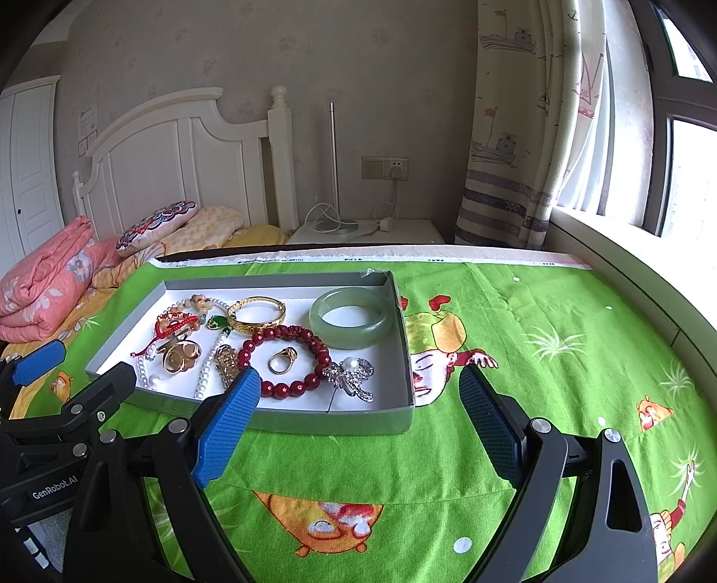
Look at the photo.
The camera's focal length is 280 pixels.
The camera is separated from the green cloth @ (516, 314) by twenty-seven centimetres.
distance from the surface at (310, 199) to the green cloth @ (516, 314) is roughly ninety-four centimetres
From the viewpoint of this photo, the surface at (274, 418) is fifteen centimetres away.
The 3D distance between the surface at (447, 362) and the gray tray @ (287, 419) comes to fourteen centimetres.
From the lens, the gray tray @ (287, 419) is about fifteen centimetres away.
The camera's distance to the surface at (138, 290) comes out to thirty-three centimetres.
